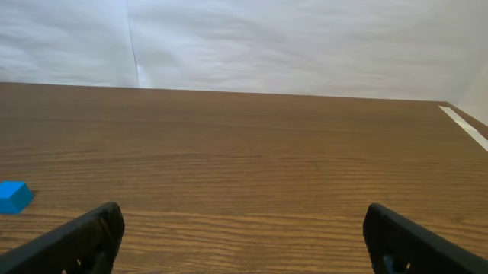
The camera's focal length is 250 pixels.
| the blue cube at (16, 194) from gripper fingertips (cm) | 33 |
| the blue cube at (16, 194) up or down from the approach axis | down |
